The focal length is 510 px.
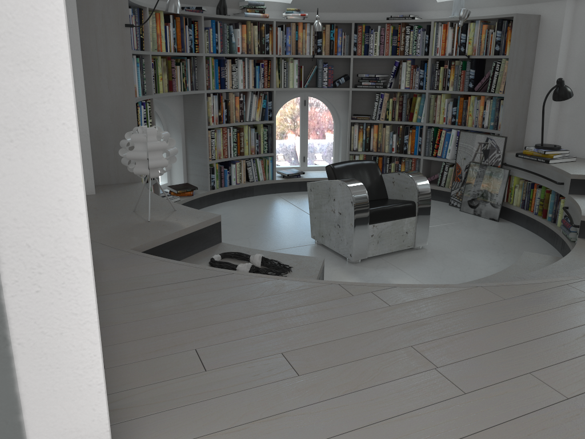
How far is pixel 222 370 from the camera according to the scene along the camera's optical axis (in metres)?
1.51

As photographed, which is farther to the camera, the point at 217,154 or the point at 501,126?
the point at 217,154

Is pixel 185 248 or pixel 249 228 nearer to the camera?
pixel 185 248

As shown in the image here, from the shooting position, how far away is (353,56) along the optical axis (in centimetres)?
601

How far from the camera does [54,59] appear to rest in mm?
891

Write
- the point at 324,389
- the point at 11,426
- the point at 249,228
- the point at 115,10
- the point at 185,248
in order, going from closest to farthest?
1. the point at 11,426
2. the point at 324,389
3. the point at 185,248
4. the point at 115,10
5. the point at 249,228

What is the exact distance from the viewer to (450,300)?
1.96 m

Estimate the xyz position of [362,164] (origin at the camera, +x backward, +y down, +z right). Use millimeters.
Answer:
(-4645, -366, 642)

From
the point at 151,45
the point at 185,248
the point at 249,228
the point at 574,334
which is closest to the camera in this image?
the point at 574,334

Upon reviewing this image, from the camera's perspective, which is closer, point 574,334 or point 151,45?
point 574,334

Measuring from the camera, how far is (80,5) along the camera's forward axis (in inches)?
134

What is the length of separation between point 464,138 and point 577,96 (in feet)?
3.76

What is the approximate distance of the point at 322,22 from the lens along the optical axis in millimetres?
5911

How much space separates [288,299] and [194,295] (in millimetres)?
369

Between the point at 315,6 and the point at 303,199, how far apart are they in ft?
7.65

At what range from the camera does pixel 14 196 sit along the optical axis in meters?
0.92

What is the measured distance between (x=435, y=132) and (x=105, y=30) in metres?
3.88

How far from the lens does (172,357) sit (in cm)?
157

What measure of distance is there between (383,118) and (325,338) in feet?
15.8

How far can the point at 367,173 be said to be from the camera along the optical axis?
15.2ft

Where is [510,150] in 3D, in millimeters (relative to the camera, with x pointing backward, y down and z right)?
(-5364, -568, 2308)

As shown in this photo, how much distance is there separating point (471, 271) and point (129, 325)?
2.99m

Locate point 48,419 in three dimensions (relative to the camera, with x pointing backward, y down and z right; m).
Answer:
(-1.05, 0.45, -0.50)
